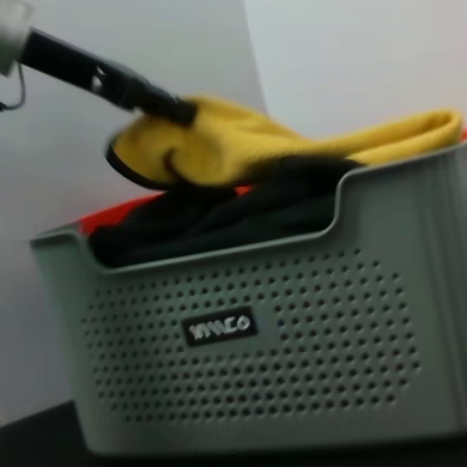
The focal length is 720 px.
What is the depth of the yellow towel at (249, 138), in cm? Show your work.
Real size: about 26.7 cm
Edges: (111, 146), (461, 128)
Size in pixels = sqrt((461 - 111)^2 + (146 - 128)^2) = 350 px
Depth = focal length * real size / size in pixels = 720 * 26.7 / 350 = 54.9 cm
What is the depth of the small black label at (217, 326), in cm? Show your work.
Real size: about 5.4 cm
Edges: (184, 333), (253, 320)
Size in pixels = sqrt((253 - 184)^2 + (333 - 320)^2) = 70 px
Depth = focal length * real size / size in pixels = 720 * 5.4 / 70 = 55.5 cm
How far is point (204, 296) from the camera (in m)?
0.520
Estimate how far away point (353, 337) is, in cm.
48.9
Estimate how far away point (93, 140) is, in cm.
79.7
